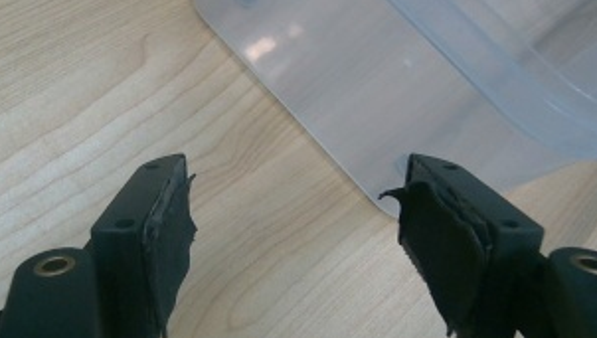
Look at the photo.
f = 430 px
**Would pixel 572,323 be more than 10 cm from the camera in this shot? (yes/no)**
no

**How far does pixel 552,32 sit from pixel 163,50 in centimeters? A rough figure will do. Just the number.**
23

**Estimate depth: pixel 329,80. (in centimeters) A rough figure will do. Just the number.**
19

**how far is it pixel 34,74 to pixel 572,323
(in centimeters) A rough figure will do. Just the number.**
21

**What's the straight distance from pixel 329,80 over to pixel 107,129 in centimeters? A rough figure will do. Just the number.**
10

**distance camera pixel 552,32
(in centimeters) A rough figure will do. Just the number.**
28

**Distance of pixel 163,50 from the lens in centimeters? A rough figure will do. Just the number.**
20

